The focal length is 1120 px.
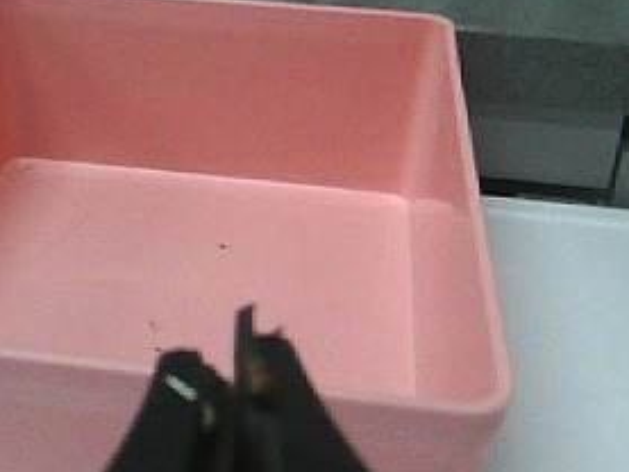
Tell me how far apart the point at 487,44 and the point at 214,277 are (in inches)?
7.47

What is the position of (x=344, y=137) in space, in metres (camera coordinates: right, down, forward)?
(0.015, -0.051, 0.582)

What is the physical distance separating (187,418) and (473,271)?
26.2 centimetres

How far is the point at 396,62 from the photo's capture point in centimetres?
56.1

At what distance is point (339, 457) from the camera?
92mm

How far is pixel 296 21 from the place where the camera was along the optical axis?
0.552m

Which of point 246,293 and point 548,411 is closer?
point 548,411

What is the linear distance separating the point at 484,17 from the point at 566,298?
158 mm

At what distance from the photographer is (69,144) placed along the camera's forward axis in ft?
1.942

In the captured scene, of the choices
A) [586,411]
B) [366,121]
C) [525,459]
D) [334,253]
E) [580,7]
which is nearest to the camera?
[525,459]

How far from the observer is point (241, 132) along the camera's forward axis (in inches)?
22.94

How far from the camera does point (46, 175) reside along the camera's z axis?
58.2 cm

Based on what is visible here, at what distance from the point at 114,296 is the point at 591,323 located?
0.692 feet

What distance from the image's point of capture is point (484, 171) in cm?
62.1

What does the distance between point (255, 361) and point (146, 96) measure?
480 millimetres

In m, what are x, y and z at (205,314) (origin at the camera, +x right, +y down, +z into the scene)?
(-0.047, 0.034, 0.486)

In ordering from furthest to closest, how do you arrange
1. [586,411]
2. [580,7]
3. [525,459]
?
[580,7], [586,411], [525,459]

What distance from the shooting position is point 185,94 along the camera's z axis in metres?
0.573

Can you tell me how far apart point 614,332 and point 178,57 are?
244 mm

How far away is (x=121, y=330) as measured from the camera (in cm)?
47.0

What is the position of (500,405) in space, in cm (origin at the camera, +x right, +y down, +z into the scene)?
(4.5, 4.1, 28.7)

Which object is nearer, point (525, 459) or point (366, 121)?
point (525, 459)

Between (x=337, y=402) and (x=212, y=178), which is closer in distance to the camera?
(x=337, y=402)
